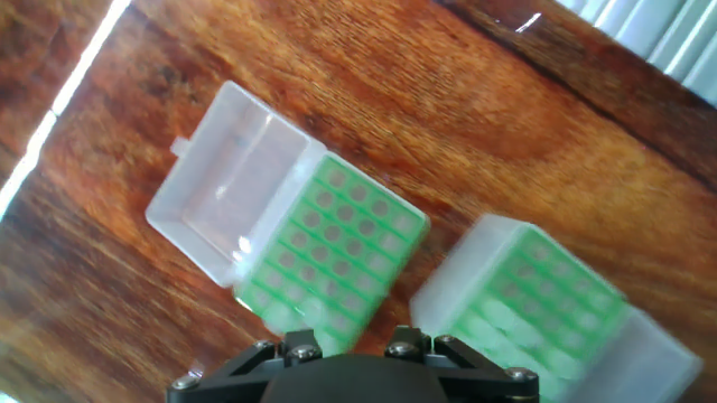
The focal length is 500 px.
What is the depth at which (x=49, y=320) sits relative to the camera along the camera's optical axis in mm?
489

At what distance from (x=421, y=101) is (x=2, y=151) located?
39.8 centimetres

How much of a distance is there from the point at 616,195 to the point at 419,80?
0.213 meters

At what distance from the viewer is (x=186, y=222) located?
42.2cm

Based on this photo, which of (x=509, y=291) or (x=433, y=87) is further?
(x=433, y=87)

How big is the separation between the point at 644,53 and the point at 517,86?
0.121 meters

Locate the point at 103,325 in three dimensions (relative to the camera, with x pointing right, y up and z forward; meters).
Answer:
(-0.248, -0.123, 0.489)

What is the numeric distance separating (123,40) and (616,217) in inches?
19.16

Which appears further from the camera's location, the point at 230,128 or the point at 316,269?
the point at 230,128

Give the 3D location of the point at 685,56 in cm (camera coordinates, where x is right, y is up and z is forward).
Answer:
(29.8, 13.0, 46.8)

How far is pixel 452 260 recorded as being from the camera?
0.453 m

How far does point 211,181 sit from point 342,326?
0.558 feet

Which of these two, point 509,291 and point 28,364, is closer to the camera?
point 509,291

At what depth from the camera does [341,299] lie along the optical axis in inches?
13.76

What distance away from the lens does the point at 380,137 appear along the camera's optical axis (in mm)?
474

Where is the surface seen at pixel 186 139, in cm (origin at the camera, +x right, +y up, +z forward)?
(-16.4, 5.4, 47.6)

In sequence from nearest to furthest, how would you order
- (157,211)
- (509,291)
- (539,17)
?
(509,291), (157,211), (539,17)

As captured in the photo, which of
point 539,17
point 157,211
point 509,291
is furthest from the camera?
point 539,17

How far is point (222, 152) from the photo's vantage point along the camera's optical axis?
0.417 metres

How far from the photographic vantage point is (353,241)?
34.8cm

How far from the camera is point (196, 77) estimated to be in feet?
1.549

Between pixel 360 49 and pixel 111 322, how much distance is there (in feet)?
1.153

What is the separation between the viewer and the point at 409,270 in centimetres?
48.1
